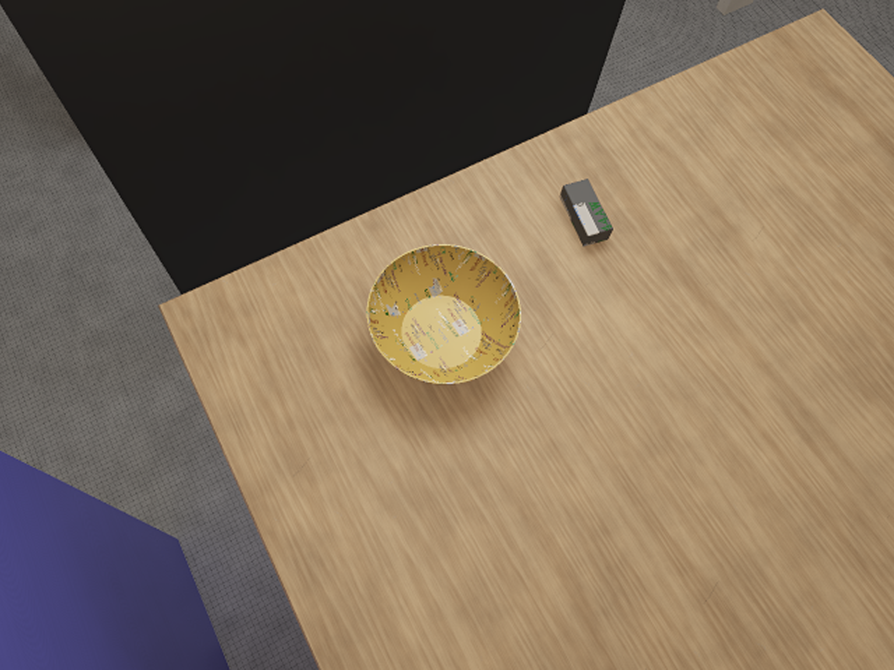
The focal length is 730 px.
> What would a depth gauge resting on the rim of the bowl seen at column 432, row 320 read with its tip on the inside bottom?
5 centimeters
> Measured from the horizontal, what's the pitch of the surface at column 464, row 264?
59 degrees
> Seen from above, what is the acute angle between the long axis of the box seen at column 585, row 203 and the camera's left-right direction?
71 degrees
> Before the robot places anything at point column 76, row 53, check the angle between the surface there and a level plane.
90 degrees
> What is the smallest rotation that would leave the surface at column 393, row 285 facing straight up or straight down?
57 degrees
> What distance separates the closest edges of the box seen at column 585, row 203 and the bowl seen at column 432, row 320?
12 centimeters
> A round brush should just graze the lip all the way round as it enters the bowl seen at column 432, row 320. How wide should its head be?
15 centimeters
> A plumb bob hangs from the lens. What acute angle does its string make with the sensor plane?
66 degrees
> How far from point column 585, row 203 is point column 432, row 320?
22 centimeters
